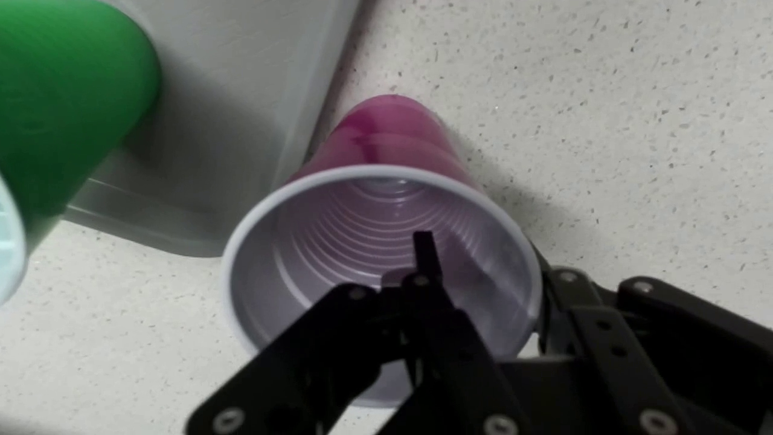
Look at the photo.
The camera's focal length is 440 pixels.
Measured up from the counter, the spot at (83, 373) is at 0 mm.
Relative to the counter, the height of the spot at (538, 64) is 0 mm.
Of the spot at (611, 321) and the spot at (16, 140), the spot at (611, 321) is higher.
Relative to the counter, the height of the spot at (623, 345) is 151 mm.
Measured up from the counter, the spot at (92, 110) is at 70 mm.
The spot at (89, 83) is 65 mm above the counter.
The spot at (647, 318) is 127 mm above the counter.
